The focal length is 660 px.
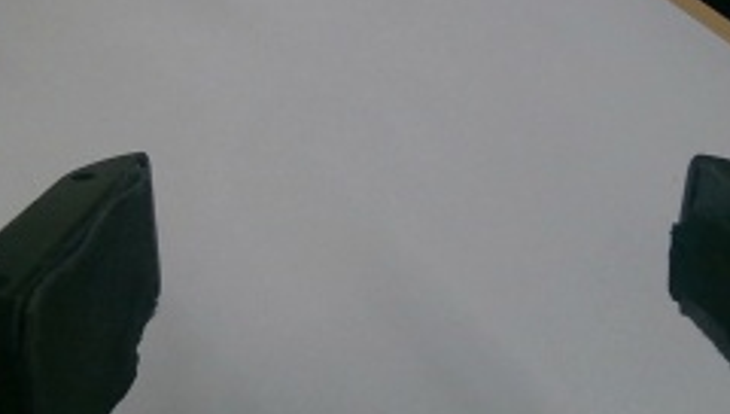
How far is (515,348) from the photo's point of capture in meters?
0.190

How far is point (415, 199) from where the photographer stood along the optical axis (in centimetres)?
21.5

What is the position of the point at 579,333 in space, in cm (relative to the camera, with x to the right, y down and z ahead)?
(6.4, 3.7, 20.2)

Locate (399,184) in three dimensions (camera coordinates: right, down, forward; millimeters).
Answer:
(11, -8, 217)

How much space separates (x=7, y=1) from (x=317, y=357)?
157 mm

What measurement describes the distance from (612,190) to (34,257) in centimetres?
22.8

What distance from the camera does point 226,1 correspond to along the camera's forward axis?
0.827ft

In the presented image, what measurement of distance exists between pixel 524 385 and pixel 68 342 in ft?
0.463

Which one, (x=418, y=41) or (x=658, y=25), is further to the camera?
(x=658, y=25)

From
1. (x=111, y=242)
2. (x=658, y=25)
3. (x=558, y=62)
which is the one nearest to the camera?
(x=111, y=242)

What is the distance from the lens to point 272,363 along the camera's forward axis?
16.2 cm

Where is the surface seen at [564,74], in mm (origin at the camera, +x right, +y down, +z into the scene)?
(91, -61, 300)

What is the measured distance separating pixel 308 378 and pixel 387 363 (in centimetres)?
2.2

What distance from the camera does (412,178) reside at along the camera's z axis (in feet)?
0.727

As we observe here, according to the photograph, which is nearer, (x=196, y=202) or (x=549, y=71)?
(x=196, y=202)

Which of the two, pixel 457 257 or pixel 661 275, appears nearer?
pixel 457 257

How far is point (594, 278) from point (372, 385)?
9.1 centimetres

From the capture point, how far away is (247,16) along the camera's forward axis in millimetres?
250

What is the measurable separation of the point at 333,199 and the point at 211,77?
0.062 m

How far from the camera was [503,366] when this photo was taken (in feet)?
0.606

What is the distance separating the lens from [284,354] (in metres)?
0.165

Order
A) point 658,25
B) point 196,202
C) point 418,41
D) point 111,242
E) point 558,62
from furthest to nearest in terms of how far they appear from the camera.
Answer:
point 658,25, point 558,62, point 418,41, point 196,202, point 111,242

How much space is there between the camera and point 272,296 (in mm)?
174
